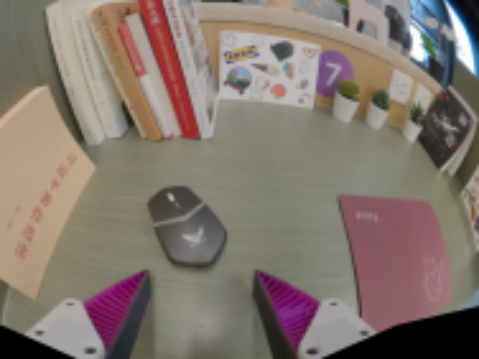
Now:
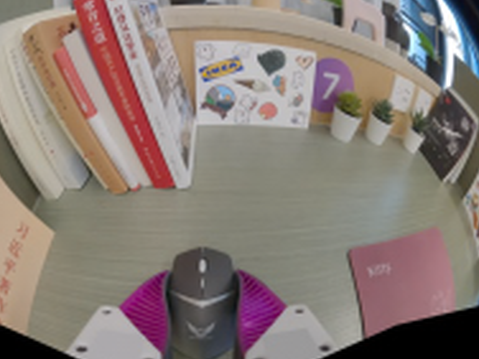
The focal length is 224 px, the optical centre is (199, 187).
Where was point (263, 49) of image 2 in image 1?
[275, 40]
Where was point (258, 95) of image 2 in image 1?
[270, 77]
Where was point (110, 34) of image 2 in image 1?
[163, 18]
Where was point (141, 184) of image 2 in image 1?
[173, 133]
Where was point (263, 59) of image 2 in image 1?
[275, 49]
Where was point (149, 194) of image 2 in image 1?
[178, 143]
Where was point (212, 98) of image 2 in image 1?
[233, 77]
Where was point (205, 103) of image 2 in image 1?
[226, 81]
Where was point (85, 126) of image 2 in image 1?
[136, 82]
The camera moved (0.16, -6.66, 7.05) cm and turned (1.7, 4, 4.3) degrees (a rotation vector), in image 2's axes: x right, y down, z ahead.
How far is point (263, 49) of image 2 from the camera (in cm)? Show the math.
Same point in image 1: (275, 40)
Lens distortion: too large to triangulate
Depth by eye ≈ 30.2 cm
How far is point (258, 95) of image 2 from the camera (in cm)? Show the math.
Same point in image 1: (270, 77)
Lens distortion: too large to triangulate
Depth by eye ≈ 35.2 cm
